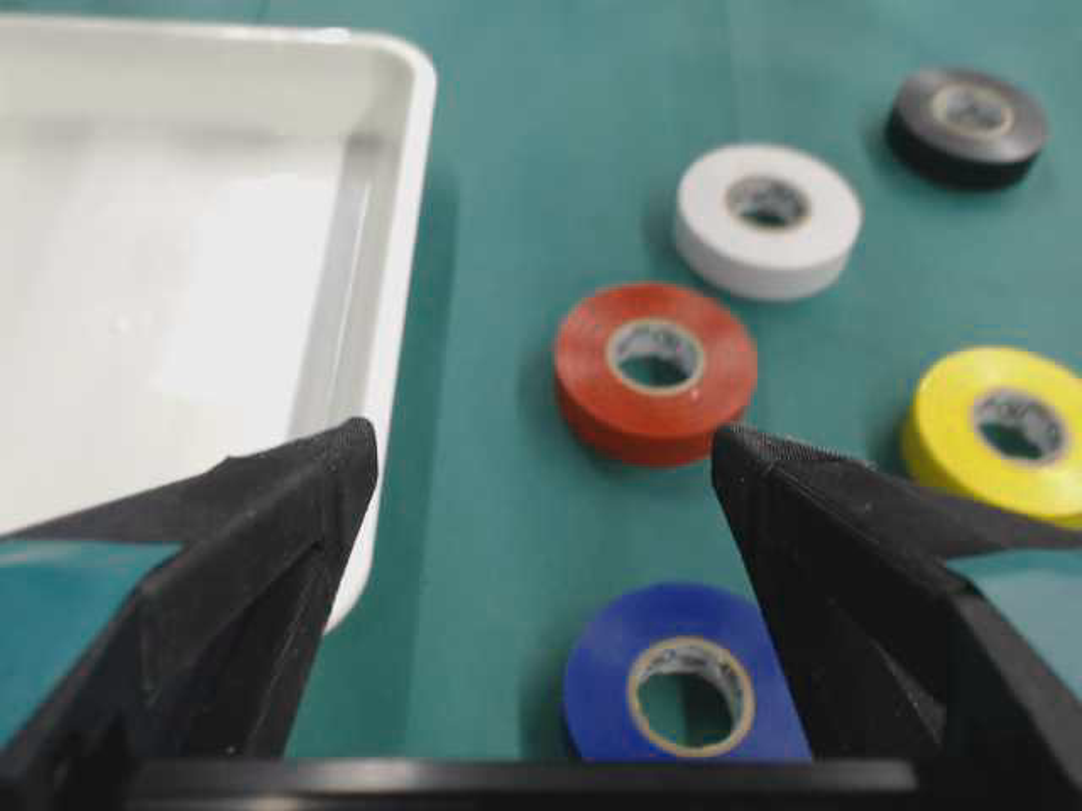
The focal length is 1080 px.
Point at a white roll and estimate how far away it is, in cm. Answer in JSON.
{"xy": [768, 218], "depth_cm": 47.2}
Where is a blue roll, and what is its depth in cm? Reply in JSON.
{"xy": [704, 632], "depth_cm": 32.5}
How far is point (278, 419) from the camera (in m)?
0.388
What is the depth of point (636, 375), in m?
0.414
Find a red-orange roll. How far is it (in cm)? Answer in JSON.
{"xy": [639, 423], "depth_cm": 37.5}
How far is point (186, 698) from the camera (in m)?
0.126
